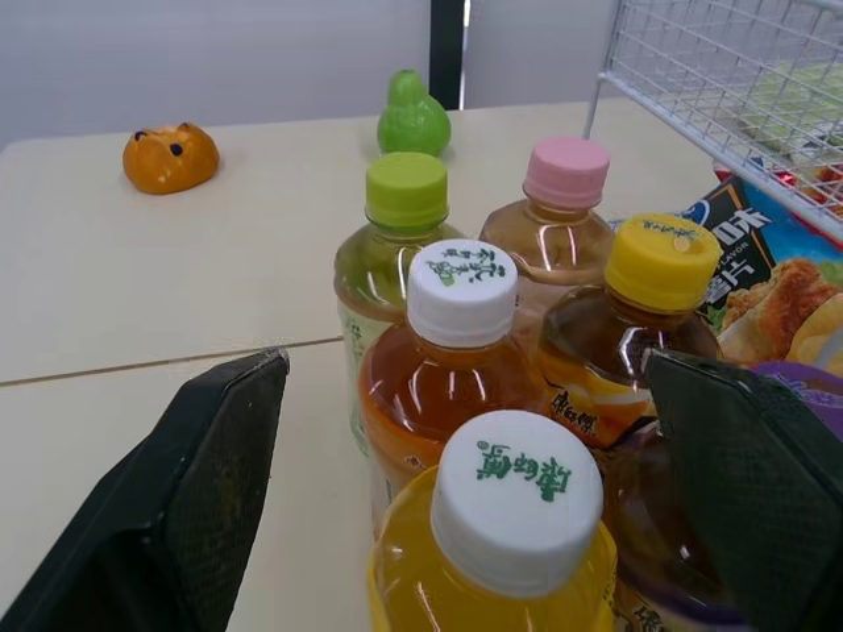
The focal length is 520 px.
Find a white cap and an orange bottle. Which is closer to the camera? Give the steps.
White cap: pixel (516, 507), depth: about 8.2 cm
Orange bottle: pixel (445, 368), depth: about 14.5 cm
Compare the depths: 8.2 < 14.5
Answer: white cap
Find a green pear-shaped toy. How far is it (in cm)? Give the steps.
Position in the image: (414, 124)
Edge pixels: (385, 110), (446, 115)
Size in the image = sqrt((446 - 385)^2 + (115 - 110)^2) = 61 px
Physical size: about 6.0 cm
Distance = focal length * physical size / size in the image = 520 * 6.0 / 61 = 51.1 cm
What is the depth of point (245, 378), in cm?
8.0
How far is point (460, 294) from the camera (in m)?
0.13
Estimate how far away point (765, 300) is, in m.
0.23
